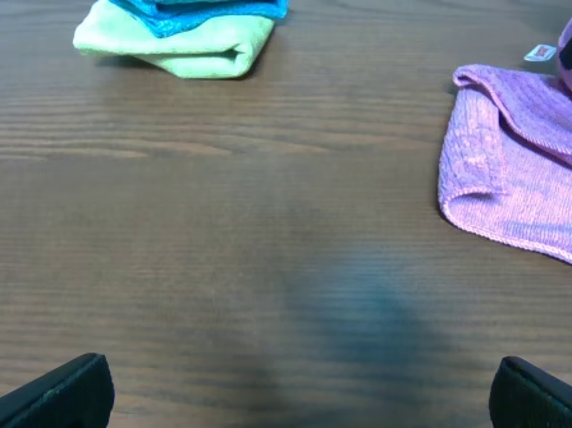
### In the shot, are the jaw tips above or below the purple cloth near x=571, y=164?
The jaw tips appear below the purple cloth near x=571, y=164 in the shot.

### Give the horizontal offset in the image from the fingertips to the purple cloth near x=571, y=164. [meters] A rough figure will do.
For the purple cloth: 0.19 metres right.

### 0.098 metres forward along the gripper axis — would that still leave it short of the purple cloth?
Yep

